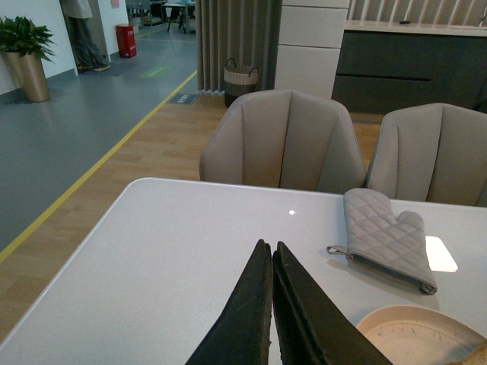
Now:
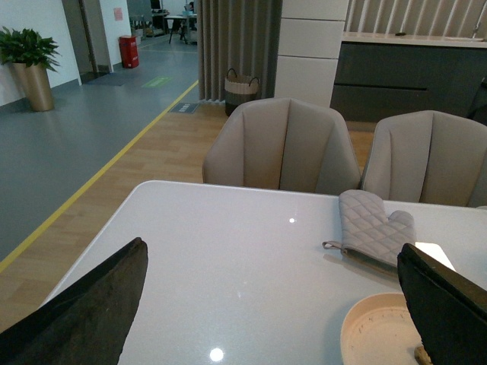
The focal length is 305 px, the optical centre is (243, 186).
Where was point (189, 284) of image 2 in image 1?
[183, 292]
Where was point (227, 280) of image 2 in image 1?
[224, 289]
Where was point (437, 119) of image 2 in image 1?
[446, 112]
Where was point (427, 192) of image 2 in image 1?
[435, 190]
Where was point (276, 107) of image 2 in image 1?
[277, 99]
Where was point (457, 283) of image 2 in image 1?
on the gripper
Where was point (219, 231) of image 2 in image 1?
[216, 233]
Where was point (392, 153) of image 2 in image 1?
[399, 149]
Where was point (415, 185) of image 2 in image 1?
[423, 183]
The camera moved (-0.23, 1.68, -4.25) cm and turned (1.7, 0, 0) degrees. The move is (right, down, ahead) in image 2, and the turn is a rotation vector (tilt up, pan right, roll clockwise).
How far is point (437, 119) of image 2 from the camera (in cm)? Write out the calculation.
Match in image 1: (446, 112)
Lens distortion: small
Corrected for the turn = (446, 112) rotated by (-1.7, 0, 0) degrees = (445, 122)
Parallax in x = 445 - 437 = 8 px, too small to triangulate
Depth: about 85.9 cm
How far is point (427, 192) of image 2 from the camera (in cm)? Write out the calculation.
Match in image 1: (435, 190)
Lens distortion: small
Corrected for the turn = (435, 190) rotated by (-1.7, 0, 0) degrees = (435, 199)
Parallax in x = 435 - 427 = 8 px, too small to triangulate
Depth: about 91.5 cm
